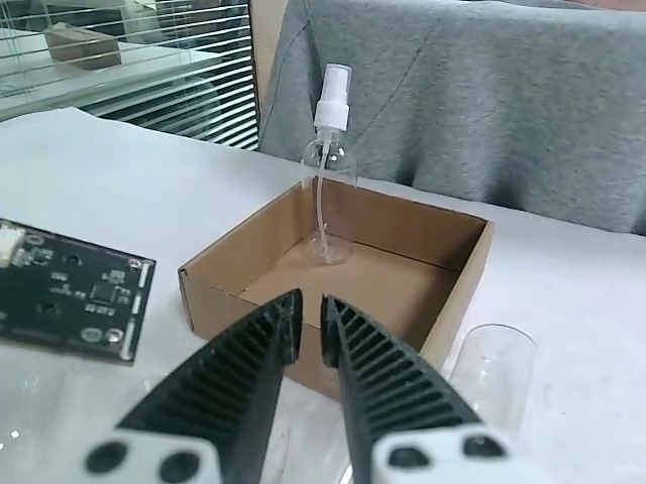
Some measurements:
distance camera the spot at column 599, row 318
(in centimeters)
Approximately 33.5 cm.
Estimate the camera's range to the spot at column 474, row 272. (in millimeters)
Approximately 310 mm.
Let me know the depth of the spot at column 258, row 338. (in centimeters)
Approximately 11.6 cm.
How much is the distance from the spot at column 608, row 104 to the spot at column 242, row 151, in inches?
Approximately 15.7 in.
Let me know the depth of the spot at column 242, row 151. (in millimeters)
Approximately 580 mm.
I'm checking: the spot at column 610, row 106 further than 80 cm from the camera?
No.
